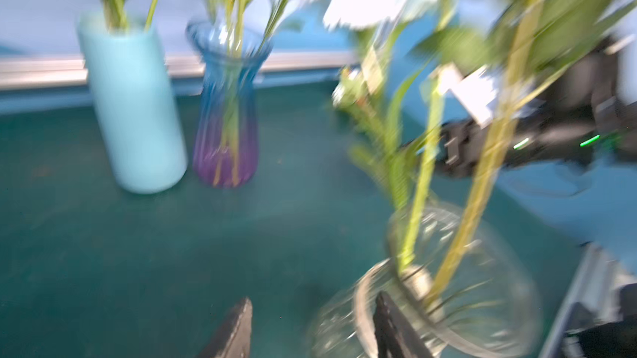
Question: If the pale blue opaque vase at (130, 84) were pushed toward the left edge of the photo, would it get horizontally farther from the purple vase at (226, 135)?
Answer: yes

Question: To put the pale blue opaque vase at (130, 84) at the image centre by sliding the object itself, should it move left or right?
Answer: right

